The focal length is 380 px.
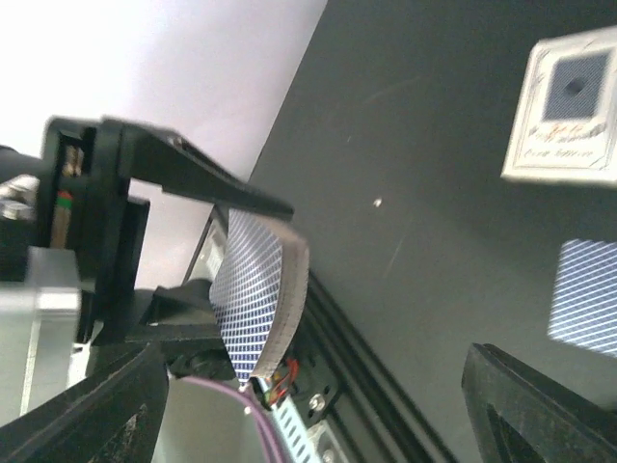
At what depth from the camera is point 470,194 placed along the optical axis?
29.0 cm

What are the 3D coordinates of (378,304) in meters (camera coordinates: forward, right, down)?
(0.347, 0.068, 0.066)

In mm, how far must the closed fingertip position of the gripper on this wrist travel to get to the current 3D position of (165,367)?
38

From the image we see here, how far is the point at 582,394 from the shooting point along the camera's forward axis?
0.216 m

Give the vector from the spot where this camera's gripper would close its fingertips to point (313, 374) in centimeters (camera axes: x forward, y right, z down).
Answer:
(29.5, 0.7, 11.4)

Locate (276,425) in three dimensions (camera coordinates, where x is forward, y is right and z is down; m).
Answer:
(0.433, -0.033, 0.223)

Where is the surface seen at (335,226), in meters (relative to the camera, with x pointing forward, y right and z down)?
(0.410, 0.034, -0.007)

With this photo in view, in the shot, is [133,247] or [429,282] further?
[429,282]

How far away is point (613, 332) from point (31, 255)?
27.4 cm

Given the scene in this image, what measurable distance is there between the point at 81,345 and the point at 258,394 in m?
0.330

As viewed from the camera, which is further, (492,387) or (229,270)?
(229,270)

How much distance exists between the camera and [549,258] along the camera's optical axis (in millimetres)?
241

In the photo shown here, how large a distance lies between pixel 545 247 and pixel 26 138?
582 mm

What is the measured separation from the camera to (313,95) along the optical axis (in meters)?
0.480

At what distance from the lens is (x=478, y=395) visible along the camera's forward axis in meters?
0.086

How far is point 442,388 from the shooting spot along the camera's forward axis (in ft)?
0.936

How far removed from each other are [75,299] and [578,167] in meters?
0.258

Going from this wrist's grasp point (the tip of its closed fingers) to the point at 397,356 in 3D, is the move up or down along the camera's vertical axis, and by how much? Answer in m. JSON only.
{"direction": "down", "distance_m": 0.072}

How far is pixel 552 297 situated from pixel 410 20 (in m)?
0.287

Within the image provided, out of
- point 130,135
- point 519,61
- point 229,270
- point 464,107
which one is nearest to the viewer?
point 130,135

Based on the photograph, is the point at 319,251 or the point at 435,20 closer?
the point at 435,20

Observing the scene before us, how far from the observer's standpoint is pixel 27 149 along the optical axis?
488mm

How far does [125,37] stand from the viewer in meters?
0.468

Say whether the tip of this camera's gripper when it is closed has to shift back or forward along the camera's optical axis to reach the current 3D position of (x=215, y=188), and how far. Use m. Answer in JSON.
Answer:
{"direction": "forward", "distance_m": 0.064}

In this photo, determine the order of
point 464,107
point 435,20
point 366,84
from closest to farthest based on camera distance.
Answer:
point 464,107, point 435,20, point 366,84

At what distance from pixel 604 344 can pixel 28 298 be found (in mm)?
271

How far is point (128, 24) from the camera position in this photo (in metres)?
0.462
